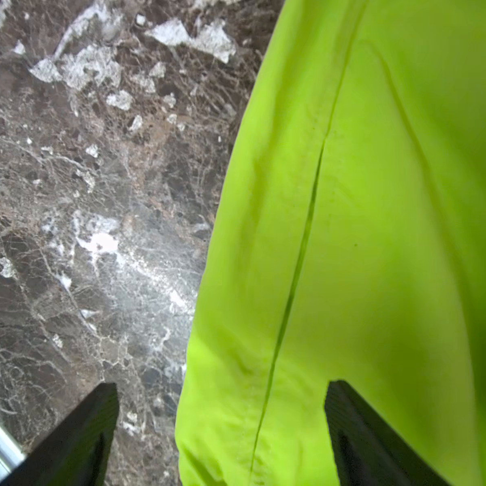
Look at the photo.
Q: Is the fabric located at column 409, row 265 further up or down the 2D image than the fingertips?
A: Up.
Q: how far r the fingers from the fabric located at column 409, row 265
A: 0.097m.
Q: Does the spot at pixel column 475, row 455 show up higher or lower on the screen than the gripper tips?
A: Lower.
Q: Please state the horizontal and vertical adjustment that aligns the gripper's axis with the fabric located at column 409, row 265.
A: 0.084m to the right / 0.026m up.
